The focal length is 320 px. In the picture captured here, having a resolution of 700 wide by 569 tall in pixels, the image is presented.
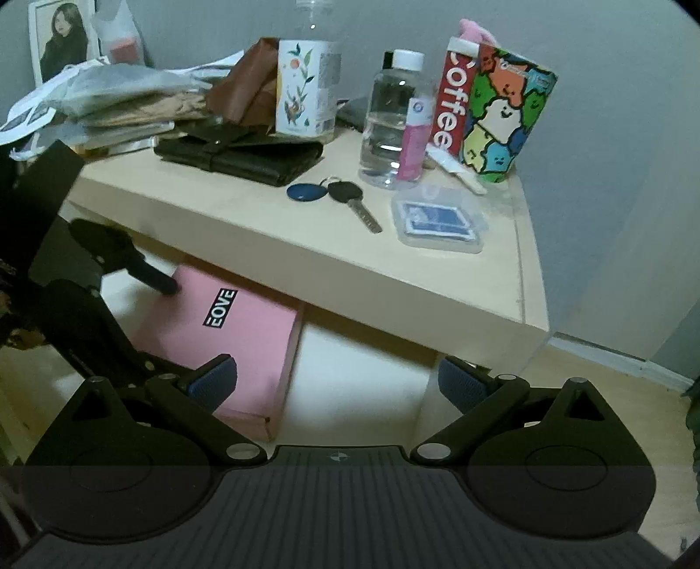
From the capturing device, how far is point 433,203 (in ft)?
0.831

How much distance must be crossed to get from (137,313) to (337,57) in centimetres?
35.4

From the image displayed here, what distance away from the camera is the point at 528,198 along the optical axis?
1.598 ft

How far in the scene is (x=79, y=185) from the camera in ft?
0.934

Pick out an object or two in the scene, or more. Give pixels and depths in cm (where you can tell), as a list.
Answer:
- clear card case (440, 219)
- key (355, 201): 24.4 cm
- counter (306, 250): 20.3 cm
- water bottle (387, 118)
- black wallet (245, 156): 26.8 cm

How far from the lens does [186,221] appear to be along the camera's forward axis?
0.235 meters

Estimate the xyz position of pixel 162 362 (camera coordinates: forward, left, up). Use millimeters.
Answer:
(192, 119, -56)

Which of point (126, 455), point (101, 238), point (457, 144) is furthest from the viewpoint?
point (457, 144)

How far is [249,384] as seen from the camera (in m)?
0.230

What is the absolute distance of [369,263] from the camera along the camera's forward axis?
19.5 cm

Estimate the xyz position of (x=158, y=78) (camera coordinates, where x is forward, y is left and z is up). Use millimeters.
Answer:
(302, 223, 248)

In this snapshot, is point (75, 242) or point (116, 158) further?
point (116, 158)

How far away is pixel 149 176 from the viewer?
26.9cm

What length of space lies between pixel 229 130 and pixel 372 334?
0.261 meters

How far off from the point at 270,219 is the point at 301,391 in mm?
150

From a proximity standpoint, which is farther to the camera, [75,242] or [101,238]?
[101,238]

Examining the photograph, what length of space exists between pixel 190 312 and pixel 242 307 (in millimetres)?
49

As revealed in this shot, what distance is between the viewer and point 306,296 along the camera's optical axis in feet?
0.740
